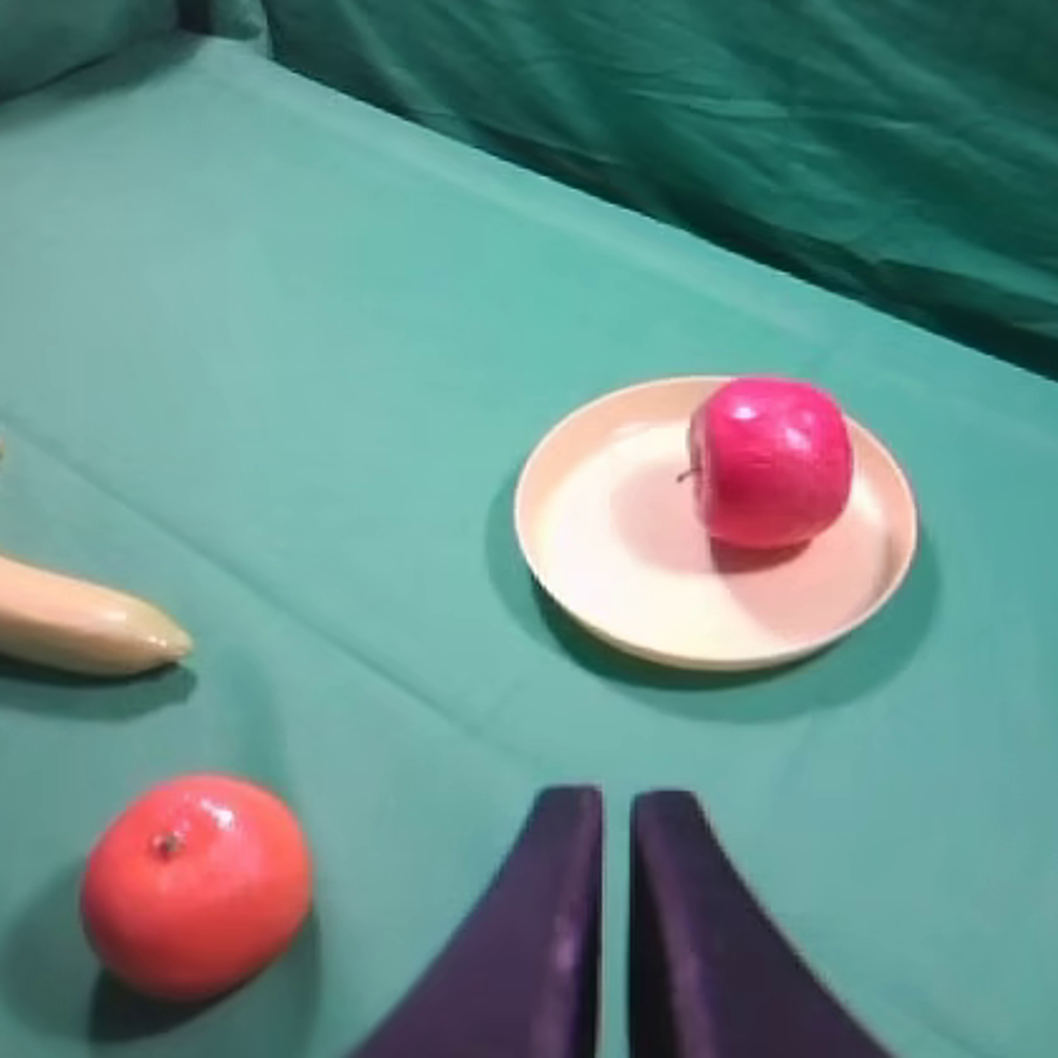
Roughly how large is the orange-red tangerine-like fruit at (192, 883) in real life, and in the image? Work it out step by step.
Physical span ≈ 7.2 cm
Opposite edges: (122, 812), (271, 962)
Apparent span = √((271 - 122)² + (962 - 812)²) = 211 px
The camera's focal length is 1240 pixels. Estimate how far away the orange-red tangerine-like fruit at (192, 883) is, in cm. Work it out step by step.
Depth = focal length · physical span / apparent span = 1240 · 7.2 / 211 = 42.3 cm
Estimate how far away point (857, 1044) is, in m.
0.08
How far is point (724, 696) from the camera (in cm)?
52.6
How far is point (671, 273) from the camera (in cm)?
73.8
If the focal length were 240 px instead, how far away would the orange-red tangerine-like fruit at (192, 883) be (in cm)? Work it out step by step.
Depth = focal length · physical span / apparent span = 240 · 7.2 / 211 = 8.2 cm
